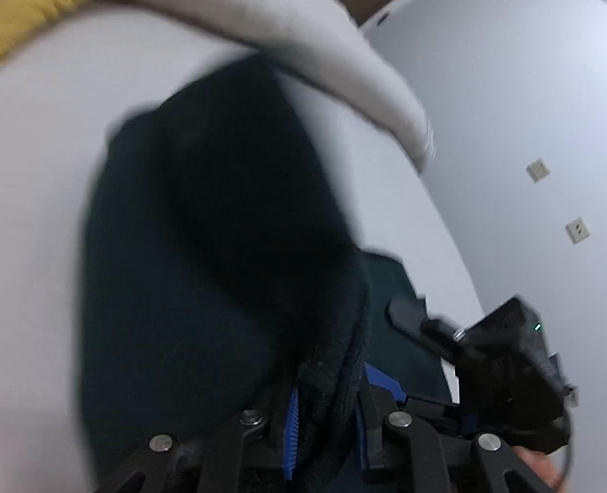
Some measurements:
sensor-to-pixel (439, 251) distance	49.0 cm.
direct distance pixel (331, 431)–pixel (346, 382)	1.8 cm.
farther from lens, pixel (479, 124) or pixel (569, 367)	Pixel (479, 124).
